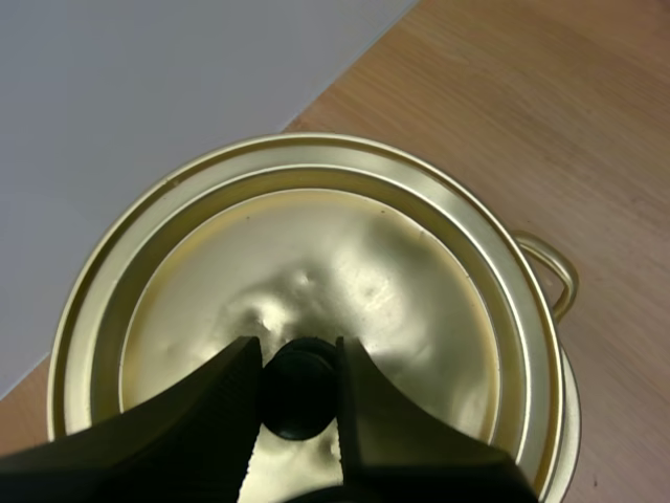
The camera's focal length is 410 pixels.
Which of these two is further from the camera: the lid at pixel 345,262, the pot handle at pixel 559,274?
pot handle
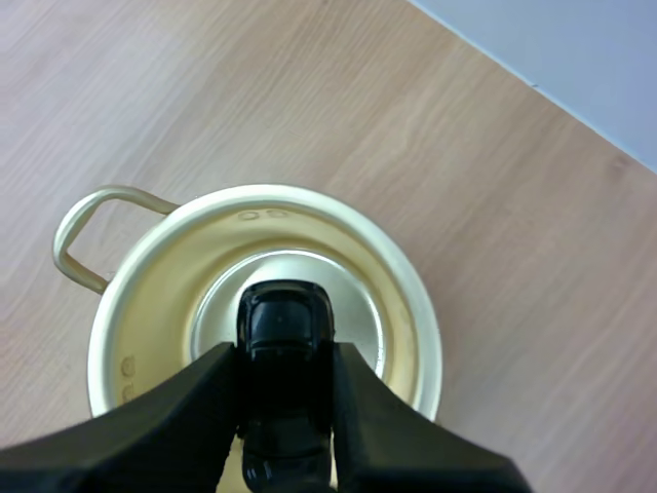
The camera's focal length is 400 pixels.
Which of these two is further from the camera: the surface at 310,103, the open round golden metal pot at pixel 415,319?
surface at 310,103
